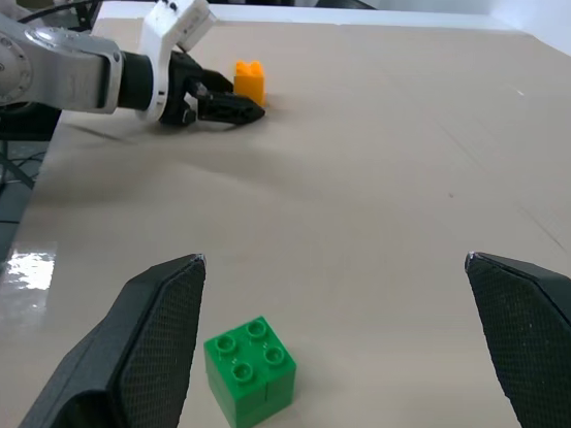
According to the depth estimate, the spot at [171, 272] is 3.2in from the camera.
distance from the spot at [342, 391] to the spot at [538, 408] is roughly 5.4in
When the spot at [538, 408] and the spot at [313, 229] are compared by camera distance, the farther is the spot at [313, 229].
